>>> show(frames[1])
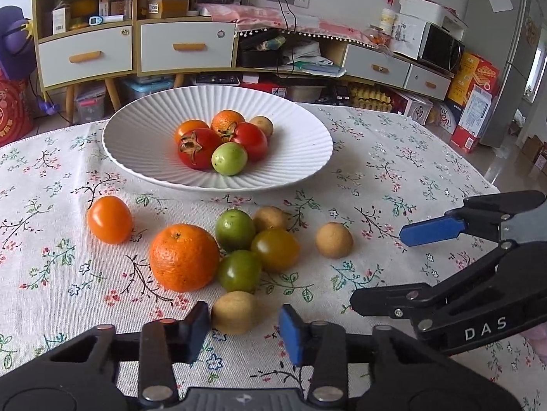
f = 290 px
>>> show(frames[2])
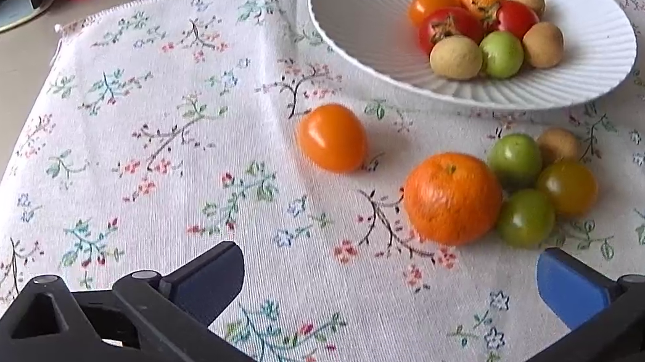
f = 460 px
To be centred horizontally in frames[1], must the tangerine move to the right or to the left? right
